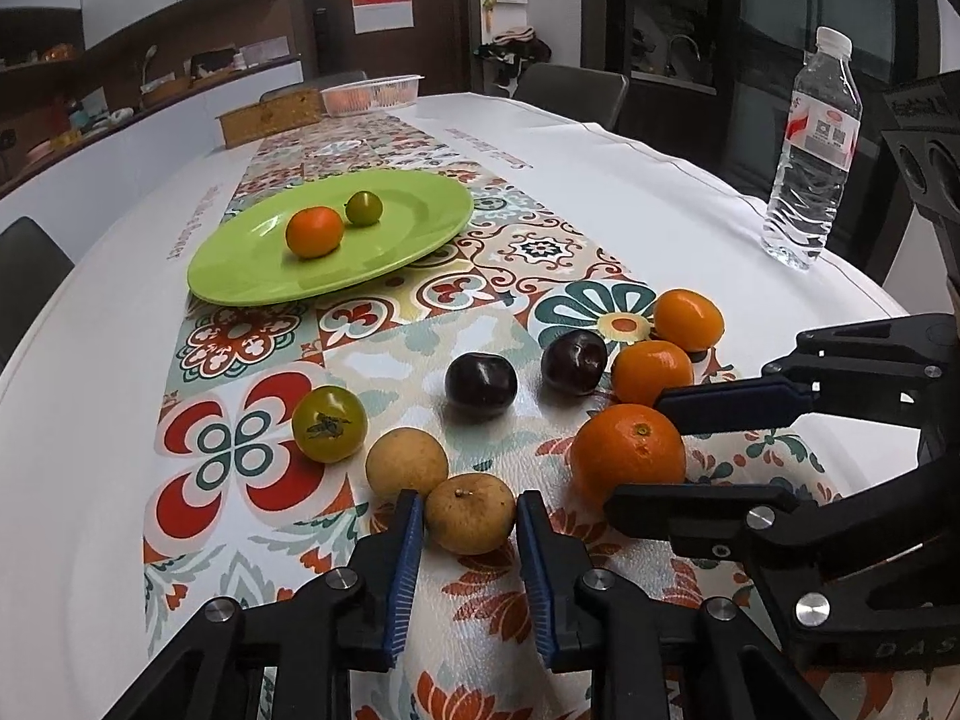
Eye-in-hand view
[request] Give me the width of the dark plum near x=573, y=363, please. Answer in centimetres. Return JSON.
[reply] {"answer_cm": 2.6}
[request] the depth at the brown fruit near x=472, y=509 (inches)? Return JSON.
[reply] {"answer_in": 4.5}
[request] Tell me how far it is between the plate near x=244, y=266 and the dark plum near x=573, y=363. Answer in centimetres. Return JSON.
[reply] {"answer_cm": 24.1}
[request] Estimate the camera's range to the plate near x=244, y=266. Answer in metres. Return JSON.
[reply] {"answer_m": 0.258}
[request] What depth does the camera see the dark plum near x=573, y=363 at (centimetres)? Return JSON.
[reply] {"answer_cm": 15.8}
